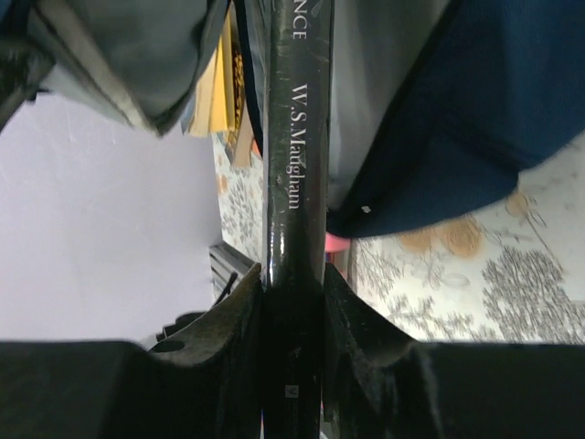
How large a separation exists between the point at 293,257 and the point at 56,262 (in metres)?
0.70

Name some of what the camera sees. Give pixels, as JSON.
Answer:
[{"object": "navy bag", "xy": [471, 110]}]

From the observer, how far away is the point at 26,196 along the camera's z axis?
0.64 metres

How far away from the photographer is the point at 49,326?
2.260 ft

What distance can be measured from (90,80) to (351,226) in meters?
0.12

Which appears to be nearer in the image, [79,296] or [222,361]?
[222,361]

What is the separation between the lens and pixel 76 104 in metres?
0.65

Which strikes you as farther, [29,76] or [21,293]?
[21,293]

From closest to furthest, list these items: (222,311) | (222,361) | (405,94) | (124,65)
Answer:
(222,361), (222,311), (405,94), (124,65)

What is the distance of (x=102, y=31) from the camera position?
0.523ft

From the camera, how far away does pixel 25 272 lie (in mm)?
657

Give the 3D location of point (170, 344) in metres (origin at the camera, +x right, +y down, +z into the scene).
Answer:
(-0.023, 0.024, 0.076)

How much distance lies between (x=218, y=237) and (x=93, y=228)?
23.0 centimetres

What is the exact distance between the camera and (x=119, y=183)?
70.2cm

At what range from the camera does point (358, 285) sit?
34.9 cm

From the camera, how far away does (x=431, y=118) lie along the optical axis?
15.4cm

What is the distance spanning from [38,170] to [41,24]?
0.61 m

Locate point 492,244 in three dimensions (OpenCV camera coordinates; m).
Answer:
(0.113, 0.014, 0.222)
